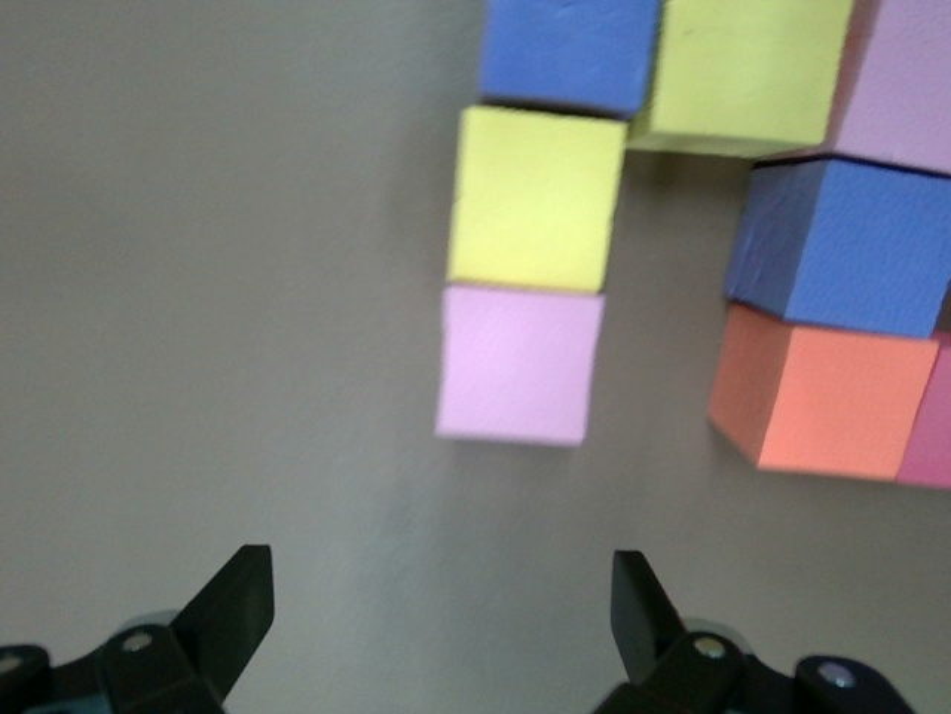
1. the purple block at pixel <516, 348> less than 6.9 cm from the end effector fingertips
No.
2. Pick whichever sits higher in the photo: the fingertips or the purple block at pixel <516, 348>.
The purple block at pixel <516, 348>.
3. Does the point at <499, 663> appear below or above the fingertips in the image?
Below.
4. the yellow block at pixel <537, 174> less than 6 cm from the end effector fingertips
No.
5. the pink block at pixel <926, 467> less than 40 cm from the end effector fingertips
Yes.
